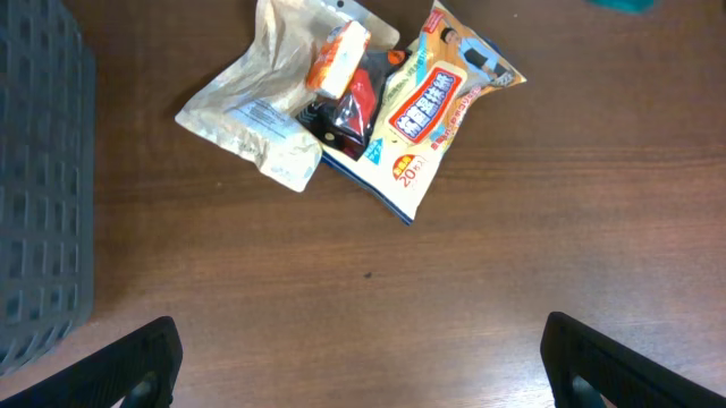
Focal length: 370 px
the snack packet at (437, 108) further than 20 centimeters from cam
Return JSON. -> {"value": true}
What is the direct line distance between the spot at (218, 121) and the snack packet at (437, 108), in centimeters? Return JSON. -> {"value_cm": 23.0}
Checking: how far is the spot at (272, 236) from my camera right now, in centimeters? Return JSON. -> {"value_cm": 39.8}
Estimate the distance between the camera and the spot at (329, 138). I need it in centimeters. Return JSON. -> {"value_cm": 39.3}
